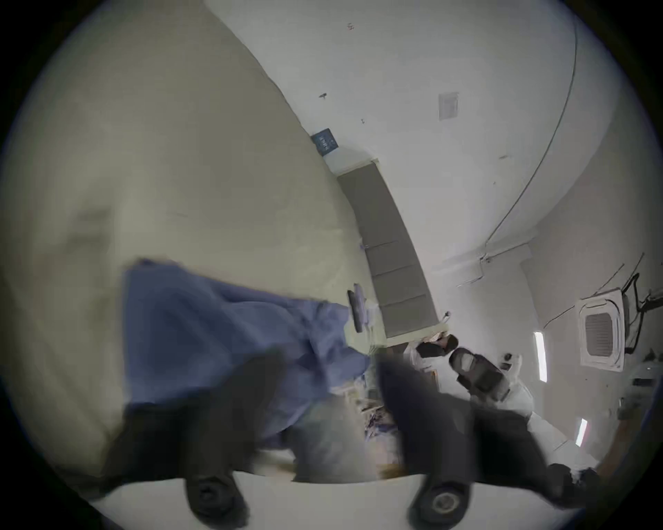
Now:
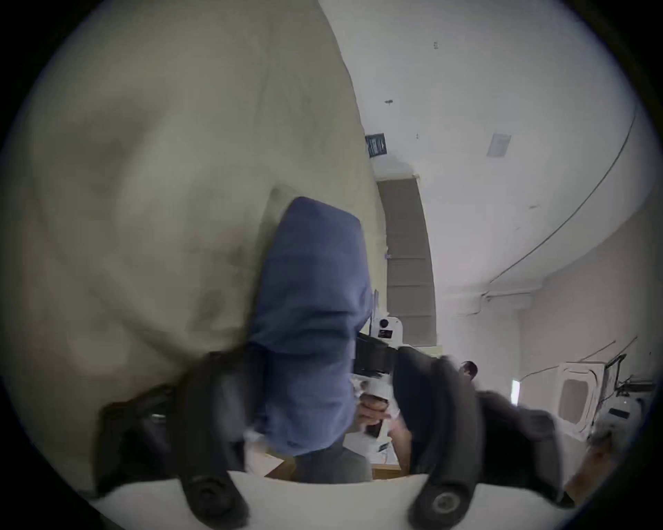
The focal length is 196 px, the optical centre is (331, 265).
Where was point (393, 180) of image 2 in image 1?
[353, 171]
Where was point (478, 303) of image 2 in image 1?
[479, 268]
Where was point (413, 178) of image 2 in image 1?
[372, 163]
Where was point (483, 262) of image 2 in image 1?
[471, 226]
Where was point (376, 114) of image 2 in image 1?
[315, 112]
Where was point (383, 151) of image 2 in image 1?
[334, 146]
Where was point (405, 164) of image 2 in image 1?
[360, 152]
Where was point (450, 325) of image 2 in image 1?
[456, 296]
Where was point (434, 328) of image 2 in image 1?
[430, 306]
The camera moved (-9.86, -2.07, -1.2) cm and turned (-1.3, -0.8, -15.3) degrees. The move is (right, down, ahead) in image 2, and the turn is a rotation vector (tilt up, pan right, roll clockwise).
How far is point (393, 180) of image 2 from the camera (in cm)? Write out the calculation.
Match in image 1: (353, 171)
Lens distortion: too large to triangulate
Depth ≈ 128.9 cm
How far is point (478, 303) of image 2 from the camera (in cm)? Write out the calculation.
Match in image 1: (479, 268)
Lens distortion: too large to triangulate
Depth ≈ 419.9 cm
